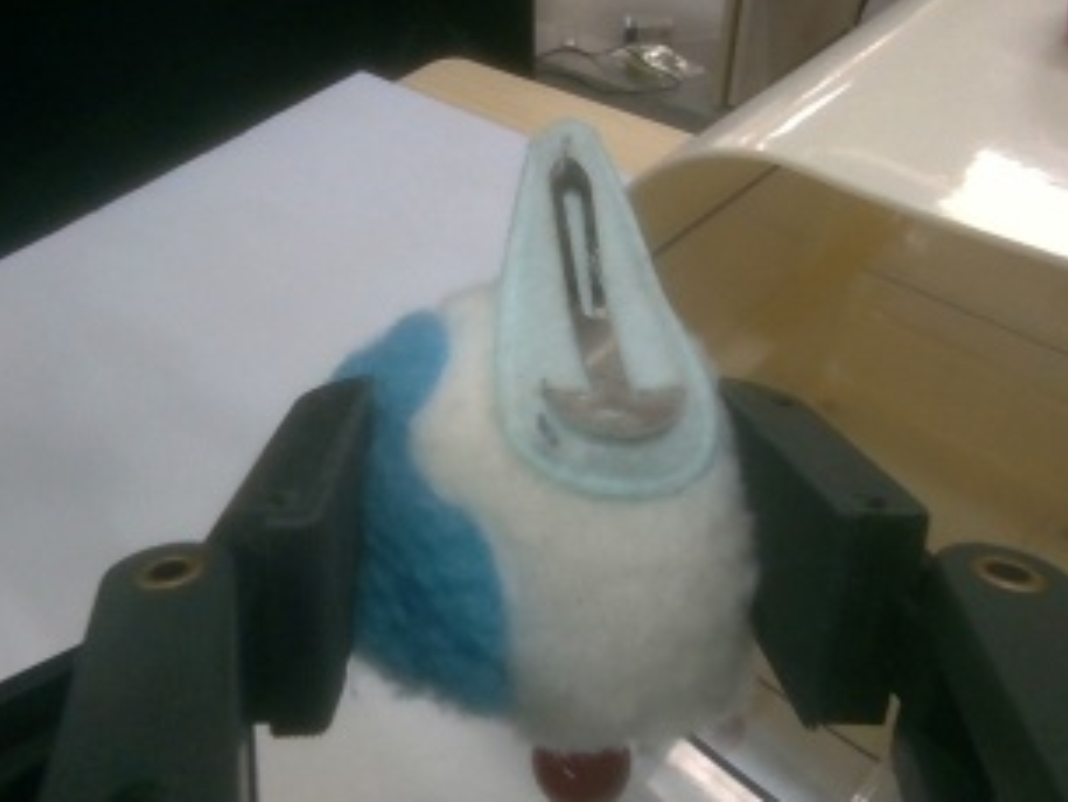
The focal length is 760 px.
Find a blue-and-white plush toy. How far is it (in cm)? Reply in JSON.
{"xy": [555, 593], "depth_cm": 7.3}
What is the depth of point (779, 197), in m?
0.212
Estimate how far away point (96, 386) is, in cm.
41.7
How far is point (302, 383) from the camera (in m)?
0.402
